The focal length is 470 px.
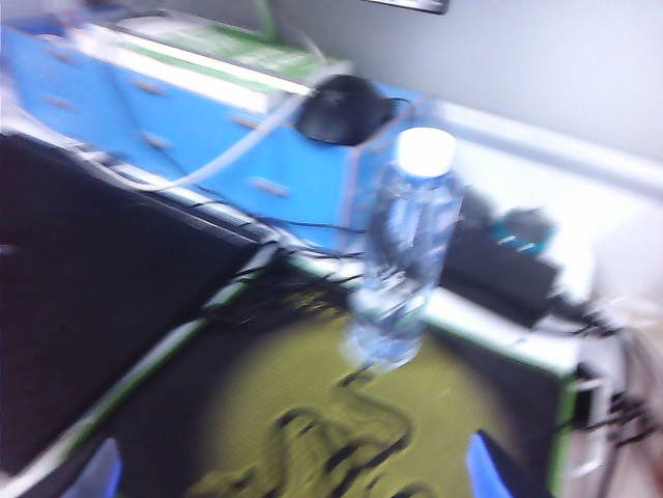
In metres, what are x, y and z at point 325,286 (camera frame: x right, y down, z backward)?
(-0.011, 0.037, -0.437)

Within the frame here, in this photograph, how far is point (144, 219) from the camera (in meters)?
0.455

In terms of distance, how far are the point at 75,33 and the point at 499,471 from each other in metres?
0.628

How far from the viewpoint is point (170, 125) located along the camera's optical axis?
1.639 feet

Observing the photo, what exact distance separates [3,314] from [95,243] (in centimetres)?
9.5

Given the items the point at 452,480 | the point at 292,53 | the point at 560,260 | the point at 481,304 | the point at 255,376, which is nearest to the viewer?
the point at 452,480

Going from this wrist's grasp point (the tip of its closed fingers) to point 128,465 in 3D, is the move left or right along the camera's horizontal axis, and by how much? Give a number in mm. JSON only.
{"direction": "left", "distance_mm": 120}

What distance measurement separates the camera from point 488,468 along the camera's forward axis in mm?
87

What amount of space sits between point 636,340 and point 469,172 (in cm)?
25.4

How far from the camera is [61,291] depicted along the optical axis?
1.223 feet

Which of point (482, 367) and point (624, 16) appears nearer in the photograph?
point (482, 367)

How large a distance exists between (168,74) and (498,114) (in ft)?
1.189

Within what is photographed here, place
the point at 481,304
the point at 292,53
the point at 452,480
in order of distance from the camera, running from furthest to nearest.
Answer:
the point at 292,53, the point at 481,304, the point at 452,480

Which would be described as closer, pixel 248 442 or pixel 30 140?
pixel 248 442

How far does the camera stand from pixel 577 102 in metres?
0.500

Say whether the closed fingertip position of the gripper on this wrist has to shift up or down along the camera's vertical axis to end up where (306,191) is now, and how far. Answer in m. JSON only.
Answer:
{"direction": "up", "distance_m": 0.092}

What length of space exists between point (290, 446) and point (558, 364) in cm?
22.5

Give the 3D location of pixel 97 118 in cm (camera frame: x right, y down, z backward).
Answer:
(-27.8, -14.9, -55.0)

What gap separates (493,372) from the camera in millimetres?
372

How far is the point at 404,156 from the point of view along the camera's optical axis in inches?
11.25

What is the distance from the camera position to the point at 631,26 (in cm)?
44.6

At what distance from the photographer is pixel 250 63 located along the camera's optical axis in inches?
20.17

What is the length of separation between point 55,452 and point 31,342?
8.6 centimetres

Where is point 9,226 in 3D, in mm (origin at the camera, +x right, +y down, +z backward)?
(-296, -19, -427)

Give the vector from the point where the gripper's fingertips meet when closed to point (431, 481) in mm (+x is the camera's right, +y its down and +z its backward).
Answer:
(69, 112, -205)

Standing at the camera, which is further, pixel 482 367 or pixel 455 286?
pixel 455 286

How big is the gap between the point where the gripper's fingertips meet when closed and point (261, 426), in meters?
0.246
